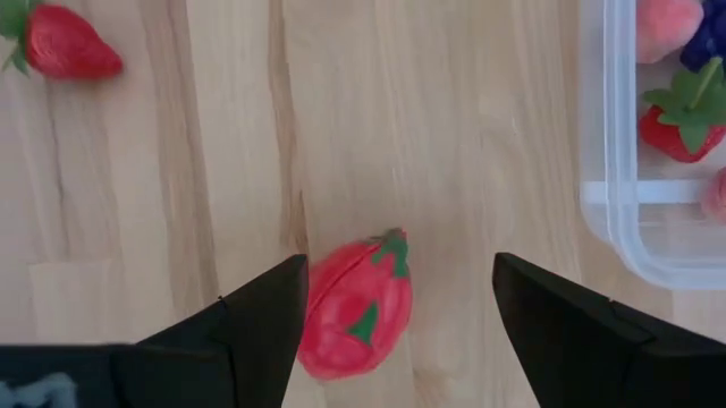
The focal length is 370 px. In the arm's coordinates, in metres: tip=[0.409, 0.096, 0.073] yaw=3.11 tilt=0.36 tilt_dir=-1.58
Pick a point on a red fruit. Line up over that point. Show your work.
Red fruit: at (357, 306)
Going straight down, the gripper lands at: (391, 252)
Error right in the picture ≈ -0.014 m
Error up in the picture ≈ -0.019 m
Picture right, in the arm's axes = (cos(yaw), sin(yaw)) = (cos(3.11), sin(3.11)) = (-1.000, 0.032)
Picture up, in the arm's axes = (-sin(yaw), cos(yaw)) = (-0.032, -1.000)
Move = error right · picture right + error up · picture up = -0.014 · (-1.000, 0.032) + (-0.019) · (-0.032, -1.000) = (0.015, 0.019) m
New position = tip + move = (0.409, 0.096) + (0.015, 0.019) = (0.424, 0.115) m
Distance to move = √(0.015² + 0.019²) = 0.024 m
Lined up already (within 0.02 m)? 0.024 ≥ 0.02, so no
